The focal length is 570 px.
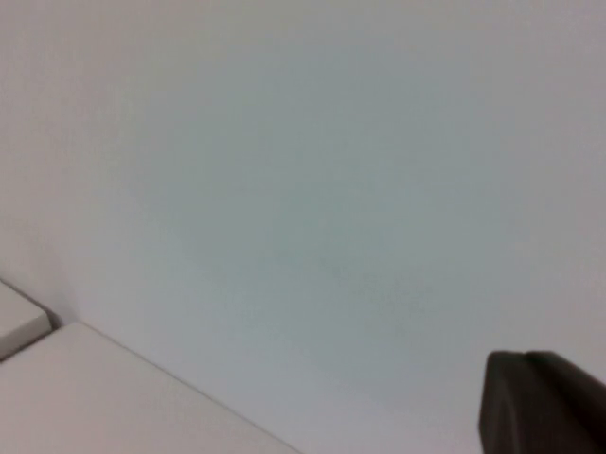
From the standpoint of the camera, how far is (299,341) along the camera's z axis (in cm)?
57.2

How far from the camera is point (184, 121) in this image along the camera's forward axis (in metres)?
0.525

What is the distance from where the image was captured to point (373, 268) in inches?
18.46

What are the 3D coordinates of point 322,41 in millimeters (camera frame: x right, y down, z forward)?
(19, -136, 405)

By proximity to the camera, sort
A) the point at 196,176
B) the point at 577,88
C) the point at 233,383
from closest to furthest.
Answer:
the point at 577,88 < the point at 196,176 < the point at 233,383

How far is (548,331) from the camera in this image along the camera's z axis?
15.79 inches

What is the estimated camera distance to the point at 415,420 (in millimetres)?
518

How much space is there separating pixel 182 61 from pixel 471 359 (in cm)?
34.4

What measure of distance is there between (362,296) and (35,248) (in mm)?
561

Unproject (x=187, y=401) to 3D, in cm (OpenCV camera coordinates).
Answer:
(-13.7, 21.4, 73.1)

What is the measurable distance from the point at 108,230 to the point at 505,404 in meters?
0.651

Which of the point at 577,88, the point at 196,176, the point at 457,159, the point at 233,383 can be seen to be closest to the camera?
the point at 577,88

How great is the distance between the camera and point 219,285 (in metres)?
0.609

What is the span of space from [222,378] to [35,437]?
0.774ft

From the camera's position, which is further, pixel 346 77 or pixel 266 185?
pixel 266 185

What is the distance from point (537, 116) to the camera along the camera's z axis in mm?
343

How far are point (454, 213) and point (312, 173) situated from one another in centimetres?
12.0

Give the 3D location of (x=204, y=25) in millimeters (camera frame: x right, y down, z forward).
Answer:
(-73, -168, 463)

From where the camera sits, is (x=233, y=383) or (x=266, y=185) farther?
(x=233, y=383)

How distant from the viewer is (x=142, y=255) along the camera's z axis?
67.3 cm

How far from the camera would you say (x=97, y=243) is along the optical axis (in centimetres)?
72.5

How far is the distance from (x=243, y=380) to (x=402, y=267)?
29.5cm

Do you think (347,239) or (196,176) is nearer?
(347,239)
